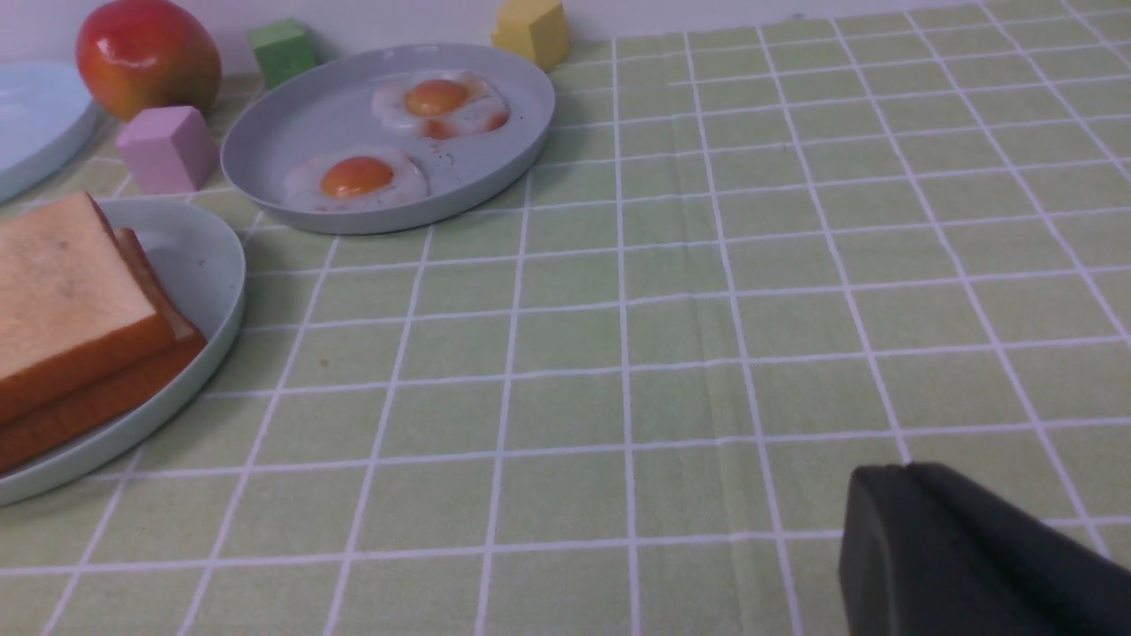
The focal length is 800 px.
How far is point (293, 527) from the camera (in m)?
0.281
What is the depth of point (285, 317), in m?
0.364
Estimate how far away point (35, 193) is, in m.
0.467
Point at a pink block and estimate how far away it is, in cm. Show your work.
Location: (166, 147)
Edge pixels: (149, 110), (190, 192)
Size in the image = √((190 − 149)² + (192 − 110)²) = 92 px
Physical size ≈ 5.1 cm
Distance from the camera = focal length × physical size / size in the image = 800 × 5.1 / 92 = 44.3 cm
